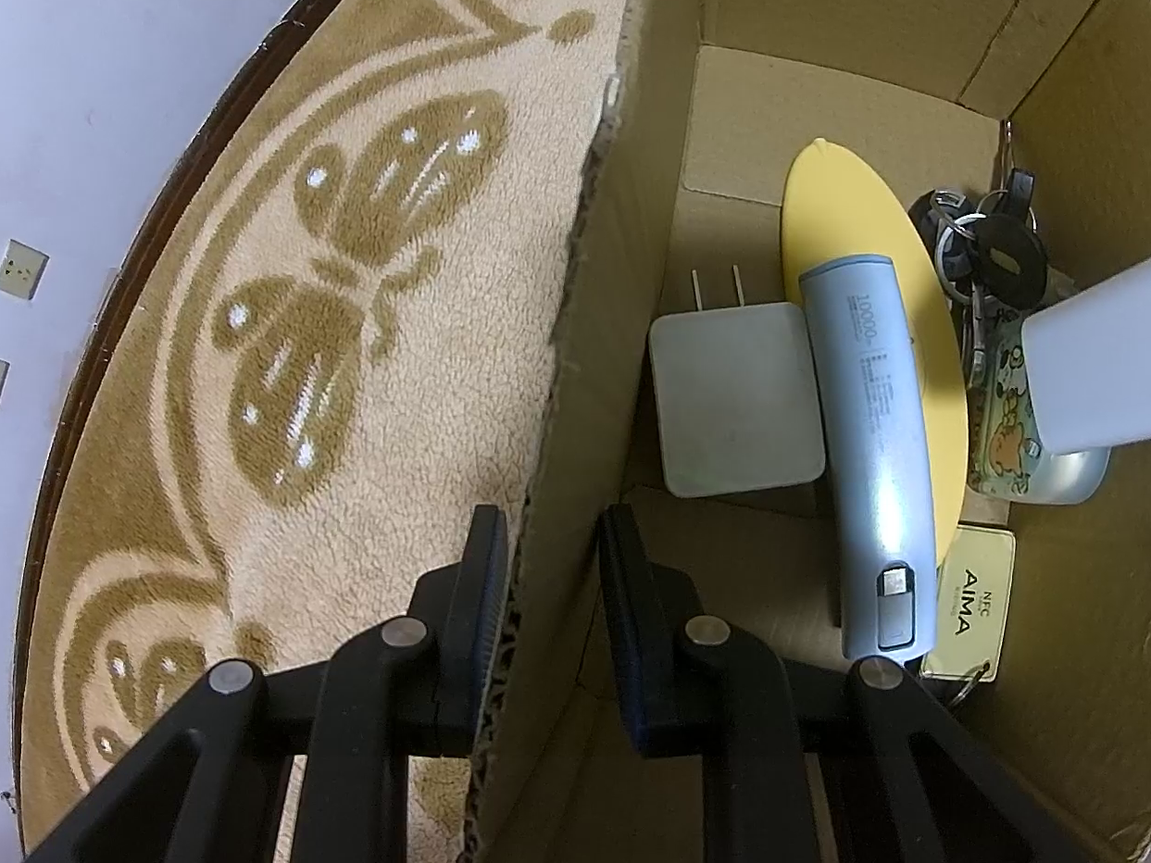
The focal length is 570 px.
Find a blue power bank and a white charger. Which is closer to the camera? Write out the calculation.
Blue power bank: at (871, 419), depth ≈ 12.8 cm
White charger: at (732, 401), depth ≈ 14.8 cm
Compare the depths: 12.8 < 14.8
Answer: blue power bank
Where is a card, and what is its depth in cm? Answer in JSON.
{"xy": [973, 605], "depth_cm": 13.3}
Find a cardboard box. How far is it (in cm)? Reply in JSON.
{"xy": [867, 3], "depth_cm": 14.3}
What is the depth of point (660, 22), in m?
0.100
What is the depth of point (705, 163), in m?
0.184
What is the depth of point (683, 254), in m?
0.181
